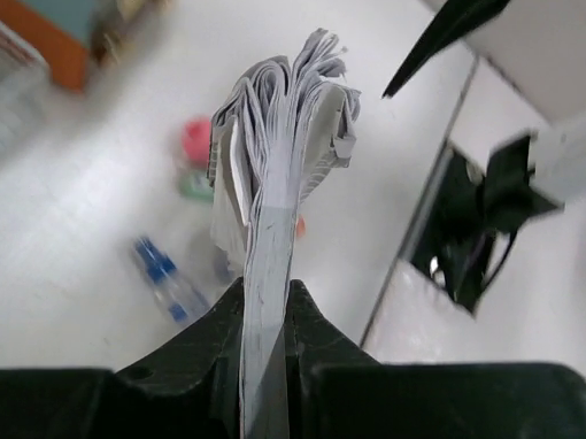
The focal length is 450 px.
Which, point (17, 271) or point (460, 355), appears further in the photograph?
point (460, 355)

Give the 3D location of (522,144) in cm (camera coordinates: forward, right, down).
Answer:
(46.6, 23.6, -7.7)

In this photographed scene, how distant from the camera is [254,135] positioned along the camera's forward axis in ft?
0.469

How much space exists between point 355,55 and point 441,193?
21.0 centimetres

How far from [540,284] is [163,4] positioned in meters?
0.600

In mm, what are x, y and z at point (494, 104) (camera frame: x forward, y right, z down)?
(704, 311, -178)

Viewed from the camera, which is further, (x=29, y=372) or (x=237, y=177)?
(x=237, y=177)

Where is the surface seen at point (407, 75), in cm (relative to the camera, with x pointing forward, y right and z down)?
(20.7, 5.2, -6.5)

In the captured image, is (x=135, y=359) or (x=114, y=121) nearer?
(x=135, y=359)

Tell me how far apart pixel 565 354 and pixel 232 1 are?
0.639m

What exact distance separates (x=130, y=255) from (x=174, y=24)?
0.250 meters

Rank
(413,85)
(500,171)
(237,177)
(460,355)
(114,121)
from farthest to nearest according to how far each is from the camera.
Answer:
(413,85), (460,355), (500,171), (114,121), (237,177)

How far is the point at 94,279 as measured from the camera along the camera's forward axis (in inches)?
14.42

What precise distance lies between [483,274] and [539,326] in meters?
0.122

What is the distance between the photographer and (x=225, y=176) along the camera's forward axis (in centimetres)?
14.1

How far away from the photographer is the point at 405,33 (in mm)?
652

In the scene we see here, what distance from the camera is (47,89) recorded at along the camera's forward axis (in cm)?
39.3

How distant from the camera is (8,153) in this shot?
363 millimetres

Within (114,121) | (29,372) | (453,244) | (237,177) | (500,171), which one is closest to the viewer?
(29,372)

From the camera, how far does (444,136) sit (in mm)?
630

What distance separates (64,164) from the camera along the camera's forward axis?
1.250ft

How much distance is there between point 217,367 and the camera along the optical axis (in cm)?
7.6

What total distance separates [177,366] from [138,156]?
36.9 cm
